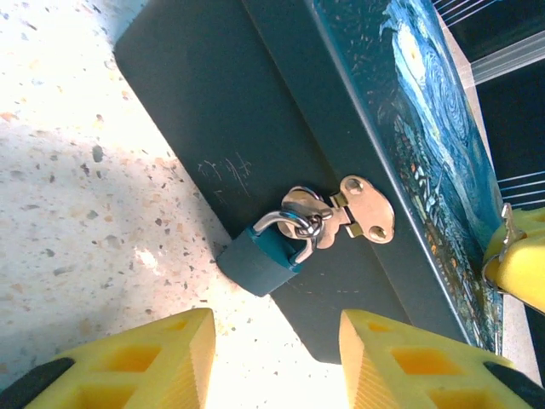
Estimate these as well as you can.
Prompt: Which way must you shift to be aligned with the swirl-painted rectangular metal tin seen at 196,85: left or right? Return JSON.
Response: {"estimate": "left"}

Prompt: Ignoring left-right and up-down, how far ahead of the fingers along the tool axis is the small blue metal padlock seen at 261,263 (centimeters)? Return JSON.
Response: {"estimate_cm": 2.7}

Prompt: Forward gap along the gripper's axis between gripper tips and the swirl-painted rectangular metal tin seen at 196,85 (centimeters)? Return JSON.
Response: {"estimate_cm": 4.1}

